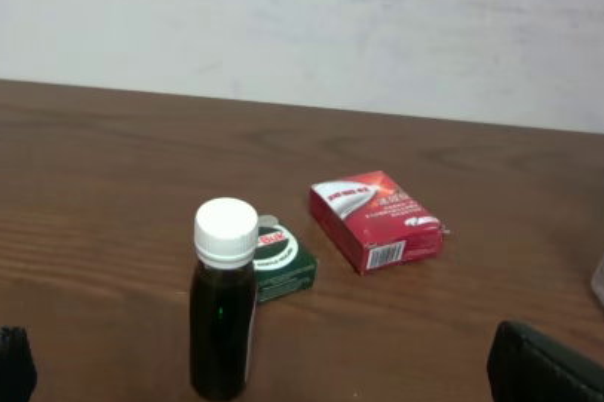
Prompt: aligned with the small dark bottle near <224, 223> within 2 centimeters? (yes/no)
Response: no

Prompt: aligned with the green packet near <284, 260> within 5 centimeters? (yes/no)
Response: no

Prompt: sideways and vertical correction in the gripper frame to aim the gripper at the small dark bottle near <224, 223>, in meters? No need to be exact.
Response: Move the gripper 0.01 meters left and 0.04 meters down.

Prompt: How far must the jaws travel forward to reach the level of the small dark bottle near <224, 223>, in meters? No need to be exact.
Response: Roughly 0.11 meters.

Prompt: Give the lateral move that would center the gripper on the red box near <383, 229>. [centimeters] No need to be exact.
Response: 10 centimeters right, approximately.

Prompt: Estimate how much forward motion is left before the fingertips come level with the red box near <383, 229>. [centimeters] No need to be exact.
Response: 23 centimeters along the approach axis.

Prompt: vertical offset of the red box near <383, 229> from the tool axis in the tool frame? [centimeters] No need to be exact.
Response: The up/down offset of the red box near <383, 229> from the tool axis, in gripper coordinates, is 12 centimeters down.

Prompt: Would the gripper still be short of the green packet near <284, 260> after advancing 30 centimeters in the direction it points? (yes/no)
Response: no

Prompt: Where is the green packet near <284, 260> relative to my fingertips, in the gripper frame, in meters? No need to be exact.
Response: Using the gripper's own axes, the move from the fingertips to the green packet near <284, 260> is 0.02 meters right, 0.12 meters down and 0.20 meters forward.

